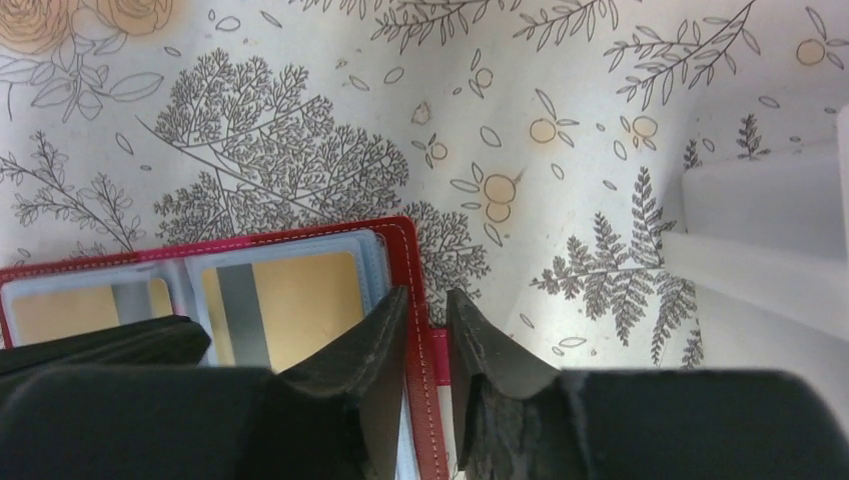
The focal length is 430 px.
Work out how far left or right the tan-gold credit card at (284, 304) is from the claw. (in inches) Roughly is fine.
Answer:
left: 2
